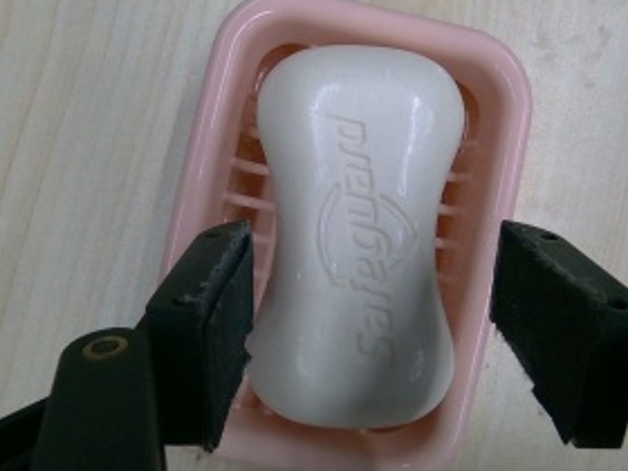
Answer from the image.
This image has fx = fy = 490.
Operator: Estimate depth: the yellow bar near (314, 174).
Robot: no yellow bar visible
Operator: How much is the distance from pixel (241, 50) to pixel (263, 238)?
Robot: 5.1 cm
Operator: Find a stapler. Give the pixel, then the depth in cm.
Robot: not in frame
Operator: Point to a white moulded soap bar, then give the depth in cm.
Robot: (357, 236), 10.8 cm
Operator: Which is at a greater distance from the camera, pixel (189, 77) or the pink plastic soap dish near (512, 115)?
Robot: pixel (189, 77)
